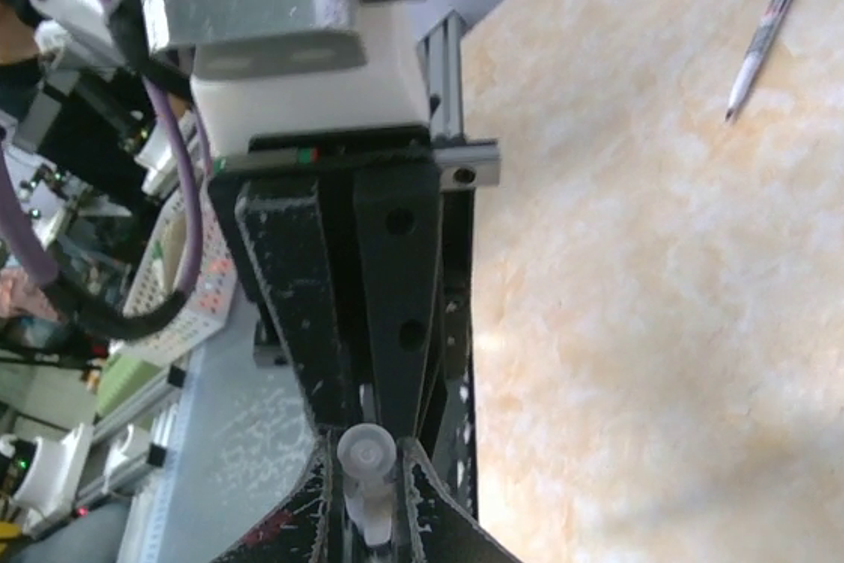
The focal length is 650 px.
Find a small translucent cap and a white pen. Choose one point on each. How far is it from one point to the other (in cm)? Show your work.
Small translucent cap: at (364, 449), depth ≈ 13.2 cm
White pen: at (751, 65), depth ≈ 38.7 cm
Difference in the image plane ≈ 29.4 cm
Depth difference = 38.7 - 13.2 = 25.5 cm
Total distance = √(difference in the image plane² + depth difference²) = √(29.4² + 25.5²) = 38.9 cm
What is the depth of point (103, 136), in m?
1.370
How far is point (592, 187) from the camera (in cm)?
46.0
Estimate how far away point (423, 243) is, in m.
0.164
